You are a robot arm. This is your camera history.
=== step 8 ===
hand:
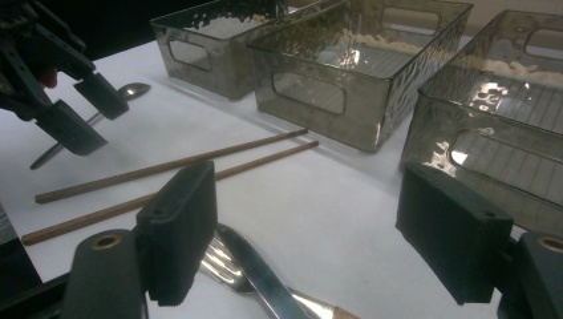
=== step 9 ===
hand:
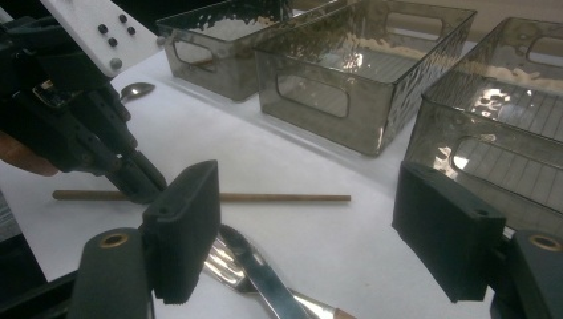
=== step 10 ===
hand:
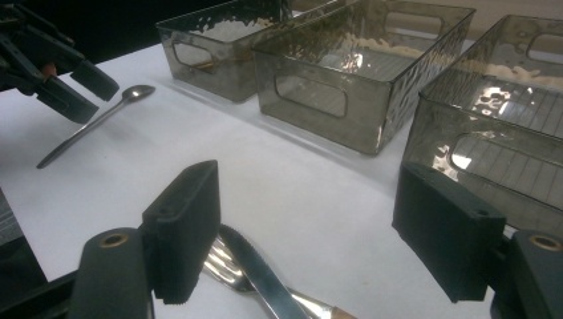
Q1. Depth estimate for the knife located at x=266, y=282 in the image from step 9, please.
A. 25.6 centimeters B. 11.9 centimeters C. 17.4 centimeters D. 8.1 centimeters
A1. C.

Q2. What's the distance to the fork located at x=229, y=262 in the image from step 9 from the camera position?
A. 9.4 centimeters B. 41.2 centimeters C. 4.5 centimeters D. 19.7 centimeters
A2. D.

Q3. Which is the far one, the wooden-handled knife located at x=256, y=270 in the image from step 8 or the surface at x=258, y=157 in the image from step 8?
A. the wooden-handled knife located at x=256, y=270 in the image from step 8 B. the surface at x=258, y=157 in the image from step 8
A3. B.

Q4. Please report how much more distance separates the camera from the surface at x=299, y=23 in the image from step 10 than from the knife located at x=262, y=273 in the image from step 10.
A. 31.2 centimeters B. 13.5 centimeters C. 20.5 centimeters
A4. C.

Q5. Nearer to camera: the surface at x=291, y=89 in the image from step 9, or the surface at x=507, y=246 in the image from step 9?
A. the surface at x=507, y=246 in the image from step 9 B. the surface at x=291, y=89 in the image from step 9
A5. A.

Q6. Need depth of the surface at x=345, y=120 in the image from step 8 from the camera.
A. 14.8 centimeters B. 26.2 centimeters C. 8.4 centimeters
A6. B.

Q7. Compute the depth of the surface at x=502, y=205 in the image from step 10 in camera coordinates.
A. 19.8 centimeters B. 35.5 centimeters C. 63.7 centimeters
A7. A.

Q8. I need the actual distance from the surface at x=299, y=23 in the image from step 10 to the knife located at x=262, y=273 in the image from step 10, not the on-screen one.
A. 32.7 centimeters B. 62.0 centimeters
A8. A.

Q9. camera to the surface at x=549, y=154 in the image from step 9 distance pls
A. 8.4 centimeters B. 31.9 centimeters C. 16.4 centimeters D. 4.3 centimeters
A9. C.

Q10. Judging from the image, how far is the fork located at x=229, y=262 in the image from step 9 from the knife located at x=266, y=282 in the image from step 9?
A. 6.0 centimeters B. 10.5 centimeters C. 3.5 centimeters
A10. C.

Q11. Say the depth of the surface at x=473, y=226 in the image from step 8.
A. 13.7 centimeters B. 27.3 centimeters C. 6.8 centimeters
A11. C.

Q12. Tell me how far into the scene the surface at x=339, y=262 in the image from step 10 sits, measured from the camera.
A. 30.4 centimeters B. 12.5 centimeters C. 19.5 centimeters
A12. C.

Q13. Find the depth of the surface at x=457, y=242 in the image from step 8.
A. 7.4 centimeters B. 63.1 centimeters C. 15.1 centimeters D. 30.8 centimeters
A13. A.

